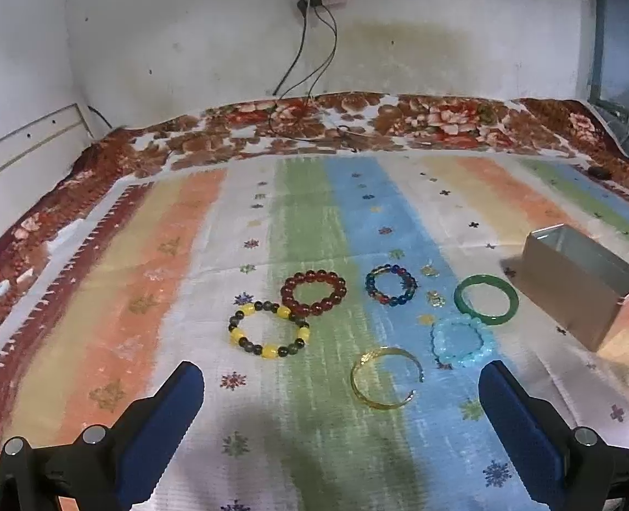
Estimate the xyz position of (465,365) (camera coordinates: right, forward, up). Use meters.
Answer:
(0.133, 0.267, -0.098)

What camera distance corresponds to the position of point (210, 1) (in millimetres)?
892

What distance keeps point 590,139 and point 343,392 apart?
125.8cm

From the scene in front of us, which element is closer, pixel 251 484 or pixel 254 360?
pixel 251 484

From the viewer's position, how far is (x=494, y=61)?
992 millimetres

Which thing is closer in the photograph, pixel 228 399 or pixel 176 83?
pixel 228 399

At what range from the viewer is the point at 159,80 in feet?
3.422

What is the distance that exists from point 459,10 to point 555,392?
1252 mm

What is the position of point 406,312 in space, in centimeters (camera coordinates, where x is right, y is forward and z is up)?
(9.5, 33.7, -5.9)

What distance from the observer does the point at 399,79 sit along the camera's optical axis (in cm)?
106.6

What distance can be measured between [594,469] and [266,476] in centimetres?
21.7

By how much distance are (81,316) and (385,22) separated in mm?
1191

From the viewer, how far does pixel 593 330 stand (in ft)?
0.823

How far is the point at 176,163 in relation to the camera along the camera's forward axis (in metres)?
0.830

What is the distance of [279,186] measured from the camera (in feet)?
2.070

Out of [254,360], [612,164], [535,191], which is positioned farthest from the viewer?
[612,164]

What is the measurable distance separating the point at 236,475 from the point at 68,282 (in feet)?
1.363

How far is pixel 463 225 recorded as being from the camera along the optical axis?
47.7cm

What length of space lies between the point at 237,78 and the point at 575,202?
110.2 cm

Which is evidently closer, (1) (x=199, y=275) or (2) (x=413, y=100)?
(1) (x=199, y=275)

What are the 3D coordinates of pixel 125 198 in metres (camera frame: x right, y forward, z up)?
(-0.435, 0.682, 0.133)

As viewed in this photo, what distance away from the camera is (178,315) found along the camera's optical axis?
1.158 feet

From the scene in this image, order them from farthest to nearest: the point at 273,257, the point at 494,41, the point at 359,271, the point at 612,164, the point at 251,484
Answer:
1. the point at 494,41
2. the point at 612,164
3. the point at 273,257
4. the point at 359,271
5. the point at 251,484
